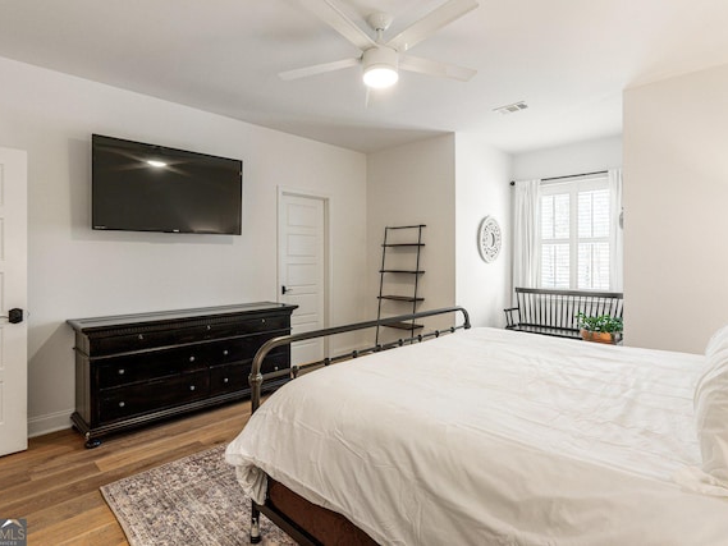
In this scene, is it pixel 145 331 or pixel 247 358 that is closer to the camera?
pixel 145 331

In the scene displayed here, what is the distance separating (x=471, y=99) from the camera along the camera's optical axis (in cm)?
362

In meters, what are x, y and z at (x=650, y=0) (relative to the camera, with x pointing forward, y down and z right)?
(2.23, -1.48, 1.55)

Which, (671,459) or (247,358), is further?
(247,358)

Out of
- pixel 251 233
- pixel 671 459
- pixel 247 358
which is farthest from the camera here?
pixel 251 233

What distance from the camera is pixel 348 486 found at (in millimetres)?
1319

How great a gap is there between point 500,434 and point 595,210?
462 centimetres

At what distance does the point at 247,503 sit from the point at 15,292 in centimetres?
210

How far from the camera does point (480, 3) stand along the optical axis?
2.23 m

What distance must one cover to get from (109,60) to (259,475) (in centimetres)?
296

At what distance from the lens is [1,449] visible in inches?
102

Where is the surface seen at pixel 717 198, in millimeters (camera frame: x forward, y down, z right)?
(3040, -548, 2599)

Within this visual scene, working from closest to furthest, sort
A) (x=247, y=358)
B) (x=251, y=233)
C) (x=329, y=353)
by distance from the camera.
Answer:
(x=247, y=358) < (x=251, y=233) < (x=329, y=353)

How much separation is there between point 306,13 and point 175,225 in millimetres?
2052

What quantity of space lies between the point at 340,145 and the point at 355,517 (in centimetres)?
441

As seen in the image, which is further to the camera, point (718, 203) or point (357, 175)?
point (357, 175)

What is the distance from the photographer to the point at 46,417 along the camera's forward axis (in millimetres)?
2969

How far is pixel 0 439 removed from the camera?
102 inches

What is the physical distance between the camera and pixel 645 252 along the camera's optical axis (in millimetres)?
3335

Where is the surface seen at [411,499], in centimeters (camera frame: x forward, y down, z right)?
(118, 66, 14)

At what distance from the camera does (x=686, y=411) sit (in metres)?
1.39

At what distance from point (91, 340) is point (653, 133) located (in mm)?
4506

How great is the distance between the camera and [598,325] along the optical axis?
4.30 m
